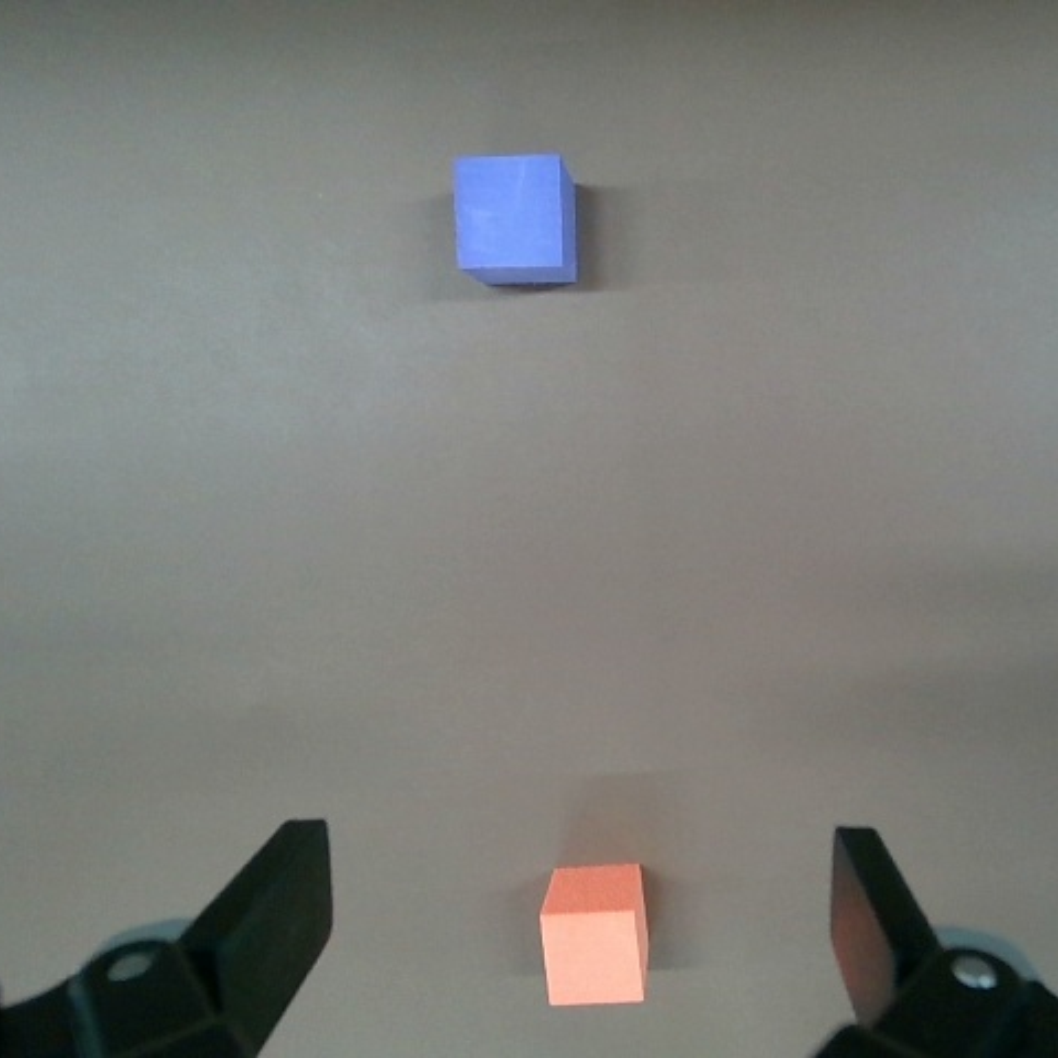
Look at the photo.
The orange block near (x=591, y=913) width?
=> Roughly 6.5 centimetres
